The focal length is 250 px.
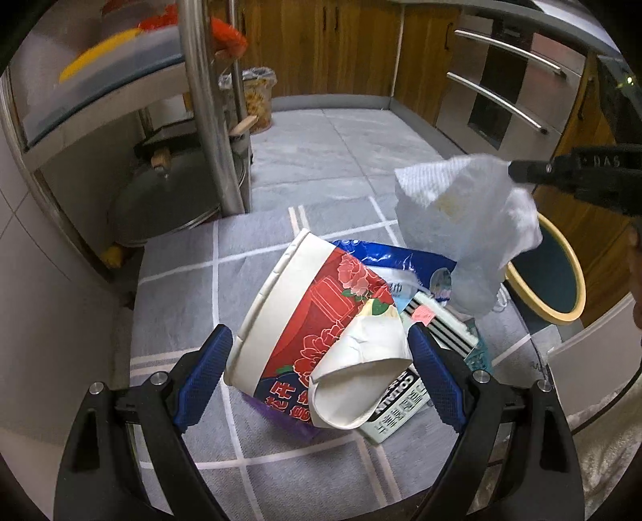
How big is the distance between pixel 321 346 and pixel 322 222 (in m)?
0.27

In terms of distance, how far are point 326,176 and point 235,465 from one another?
82.1cm

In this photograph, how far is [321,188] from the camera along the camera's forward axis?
772mm

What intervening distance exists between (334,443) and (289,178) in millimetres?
777

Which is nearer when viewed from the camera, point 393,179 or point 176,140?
point 176,140

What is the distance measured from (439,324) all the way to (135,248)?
0.45 metres

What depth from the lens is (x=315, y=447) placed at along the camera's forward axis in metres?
0.18

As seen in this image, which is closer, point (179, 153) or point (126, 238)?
point (126, 238)

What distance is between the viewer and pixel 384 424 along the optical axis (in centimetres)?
17.9

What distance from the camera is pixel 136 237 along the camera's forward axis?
336 mm

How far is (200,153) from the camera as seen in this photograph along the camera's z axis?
1.605ft

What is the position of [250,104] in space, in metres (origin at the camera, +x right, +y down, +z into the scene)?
(-0.300, -0.700, 0.897)

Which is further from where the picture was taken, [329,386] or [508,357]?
[508,357]

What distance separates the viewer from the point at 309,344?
10.3 cm

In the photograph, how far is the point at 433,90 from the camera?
2.763 ft

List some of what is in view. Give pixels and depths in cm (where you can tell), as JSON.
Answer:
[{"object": "blue wipes pack", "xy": [401, 264], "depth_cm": 23.5}, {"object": "white paper towel", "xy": [466, 209]}, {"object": "grey mat", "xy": [180, 288], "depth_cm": 28.0}, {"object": "black-and-white striped carton", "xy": [405, 404], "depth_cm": 17.9}, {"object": "paper bowl", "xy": [304, 321], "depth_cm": 10.4}]

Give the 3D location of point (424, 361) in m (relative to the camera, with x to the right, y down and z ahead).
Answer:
(0.044, 0.041, 0.089)

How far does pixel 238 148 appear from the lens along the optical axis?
0.72 m
